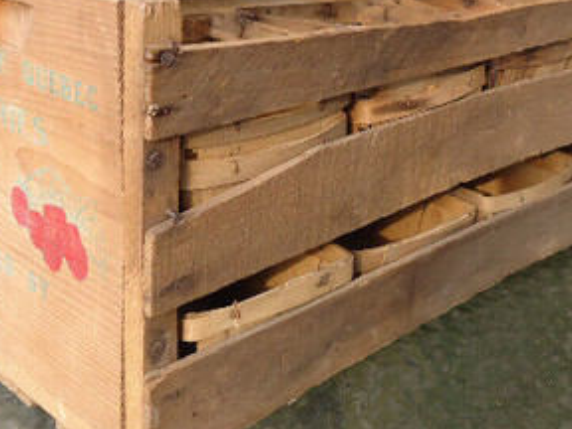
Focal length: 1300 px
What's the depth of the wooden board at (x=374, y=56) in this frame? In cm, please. 99.7
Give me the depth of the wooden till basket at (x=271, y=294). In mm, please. 950
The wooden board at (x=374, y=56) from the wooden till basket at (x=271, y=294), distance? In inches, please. 7.8
